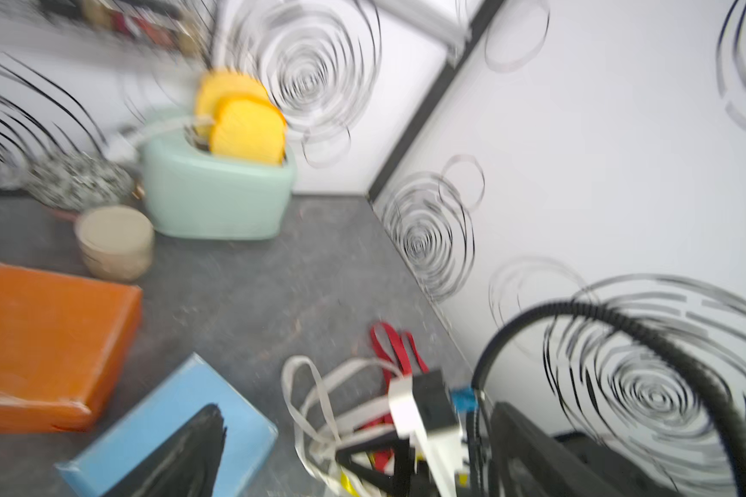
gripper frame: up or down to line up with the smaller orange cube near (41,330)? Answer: down
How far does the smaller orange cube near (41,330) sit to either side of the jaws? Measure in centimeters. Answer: left: 31.6 centimeters
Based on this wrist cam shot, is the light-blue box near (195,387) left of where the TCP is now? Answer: yes
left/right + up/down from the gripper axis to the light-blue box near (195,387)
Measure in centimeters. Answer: left: 17.7 centimeters, then down: 18.5 centimeters
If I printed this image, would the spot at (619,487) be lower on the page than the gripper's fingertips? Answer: yes
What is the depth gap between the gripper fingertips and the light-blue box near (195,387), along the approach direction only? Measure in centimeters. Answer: 15.9 centimeters
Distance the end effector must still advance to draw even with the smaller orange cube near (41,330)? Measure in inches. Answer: 6.4 inches
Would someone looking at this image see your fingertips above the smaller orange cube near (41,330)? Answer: no
